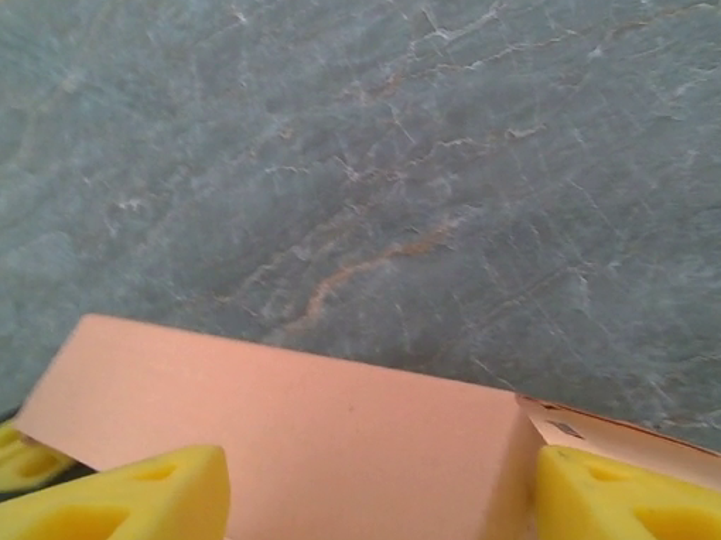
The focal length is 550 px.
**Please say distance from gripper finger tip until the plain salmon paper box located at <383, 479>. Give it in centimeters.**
0.4

